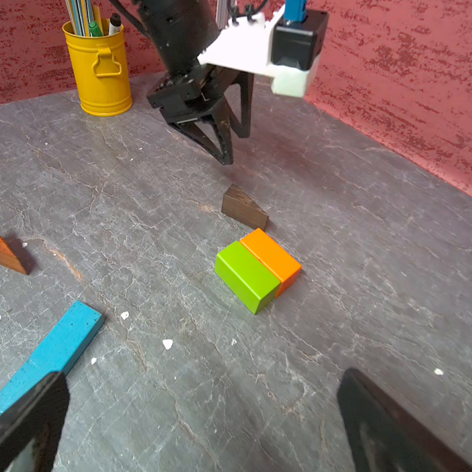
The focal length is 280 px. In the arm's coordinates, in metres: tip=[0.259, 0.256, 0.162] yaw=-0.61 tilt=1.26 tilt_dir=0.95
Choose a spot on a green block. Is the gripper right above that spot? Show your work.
Green block: pixel (250, 279)
Spot straight below the gripper: (191, 467)
Offset right in the image ≈ 0.050 m
Offset up in the image ≈ 0.127 m
Image right, in the arm's axes = (cos(yaw), sin(yaw)) = (cos(-0.61), sin(-0.61)) = (0.820, -0.573)
Image up, in the arm's axes = (-sin(yaw), cos(yaw)) = (0.573, 0.820)
Move = offset right · image right + offset up · image up = 0.050 · (0.820, -0.573) + 0.127 · (0.573, 0.820) = (0.114, 0.075) m
New position = tip + move = (0.259, 0.256) + (0.114, 0.075) = (0.373, 0.331) m
Length of the move = √(0.114² + 0.075²) = 0.136 m
Lined up (within 0.02 m)? 0.136 ≥ 0.02, so no
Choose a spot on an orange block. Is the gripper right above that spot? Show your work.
Orange block: pixel (258, 242)
Spot straight below the gripper: (191, 467)
Offset right in the image ≈ 0.064 m
Offset up in the image ≈ 0.169 m
Image right, in the arm's axes = (cos(yaw), sin(yaw)) = (cos(-0.61), sin(-0.61)) = (0.820, -0.573)
Image up, in the arm's axes = (-sin(yaw), cos(yaw)) = (0.573, 0.820)
Move = offset right · image right + offset up · image up = 0.064 · (0.820, -0.573) + 0.169 · (0.573, 0.820) = (0.149, 0.102) m
New position = tip + move = (0.259, 0.256) + (0.149, 0.102) = (0.408, 0.358) m
Length of the move = √(0.149² + 0.102²) = 0.181 m
Lined up (within 0.02 m)? 0.181 ≥ 0.02, so no
